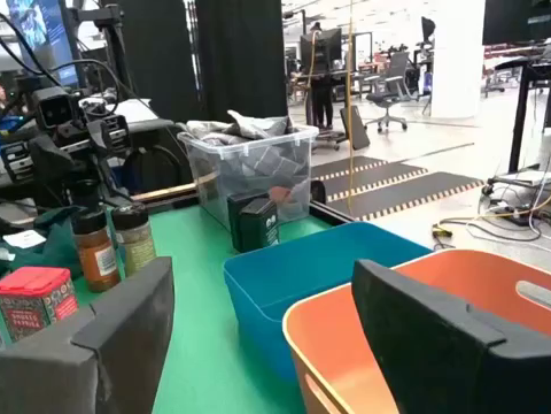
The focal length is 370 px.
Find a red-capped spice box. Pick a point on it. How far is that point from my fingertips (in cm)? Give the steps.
Where the fingertips would meet: pixel (268, 272), depth ≈ 10.9 cm
Red-capped spice box: pixel (36, 293), depth ≈ 34.5 cm
Forward = object depth − fingertip depth = 34.5 − 10.9 = 23.6 cm
Right of the fingertips ≈ -19.3 cm
Down from the fingertips ≈ 6.0 cm
Total distance = √(forward² + right² + down²) = √(23.6² + (-19.3)² + 6.0²) = 31.1 cm
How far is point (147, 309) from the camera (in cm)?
8.3
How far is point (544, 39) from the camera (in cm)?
230.0
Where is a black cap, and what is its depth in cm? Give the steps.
Position in the image: (130, 216)
Opposite edges: (113, 220), (147, 212)
Span in the image = √((147 − 113)² + (220 − 212)²) = 35 px
Actual span ≈ 4.5 cm
Depth = focal length × actual span / span in the image = 370 × 4.5 / 35 = 47.6 cm
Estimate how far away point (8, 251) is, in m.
0.494
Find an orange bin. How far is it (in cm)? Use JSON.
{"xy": [533, 298], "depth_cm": 28.6}
